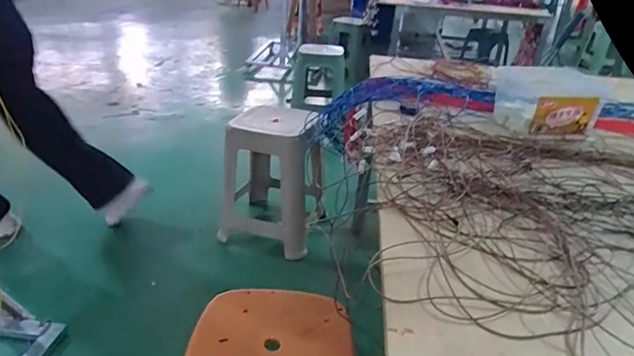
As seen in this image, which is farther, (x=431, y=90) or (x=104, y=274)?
(x=104, y=274)

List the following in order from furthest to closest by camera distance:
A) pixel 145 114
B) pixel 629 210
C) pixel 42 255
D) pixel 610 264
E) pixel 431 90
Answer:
pixel 145 114 → pixel 42 255 → pixel 431 90 → pixel 629 210 → pixel 610 264

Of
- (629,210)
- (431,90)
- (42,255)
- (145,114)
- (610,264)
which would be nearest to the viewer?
(610,264)

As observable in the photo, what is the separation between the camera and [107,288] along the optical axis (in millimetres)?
1653

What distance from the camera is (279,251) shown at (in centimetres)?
174.1

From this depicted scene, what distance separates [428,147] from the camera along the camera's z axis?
819 mm

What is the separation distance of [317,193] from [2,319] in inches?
42.67

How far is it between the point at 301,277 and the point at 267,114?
63.5cm

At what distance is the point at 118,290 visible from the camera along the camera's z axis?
166.9cm

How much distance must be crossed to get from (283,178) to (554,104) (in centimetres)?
108.6

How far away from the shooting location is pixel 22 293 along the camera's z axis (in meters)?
1.531

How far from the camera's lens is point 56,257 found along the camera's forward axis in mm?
1608

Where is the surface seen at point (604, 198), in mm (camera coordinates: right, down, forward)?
(461, 33, 743)

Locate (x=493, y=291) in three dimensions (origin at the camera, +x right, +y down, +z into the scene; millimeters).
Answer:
(207, 133, 544)

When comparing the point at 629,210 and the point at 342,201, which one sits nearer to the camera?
the point at 629,210

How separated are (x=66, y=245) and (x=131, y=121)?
1204mm

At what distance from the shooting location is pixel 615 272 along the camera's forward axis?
59.6 cm

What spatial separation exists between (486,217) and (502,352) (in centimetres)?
26.0

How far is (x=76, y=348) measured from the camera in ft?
3.996

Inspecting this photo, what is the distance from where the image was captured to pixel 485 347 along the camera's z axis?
472mm

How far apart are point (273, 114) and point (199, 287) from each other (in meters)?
0.715

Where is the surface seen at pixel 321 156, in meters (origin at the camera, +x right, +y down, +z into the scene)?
(0.015, -0.077, 1.681)

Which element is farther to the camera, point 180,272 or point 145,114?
point 145,114
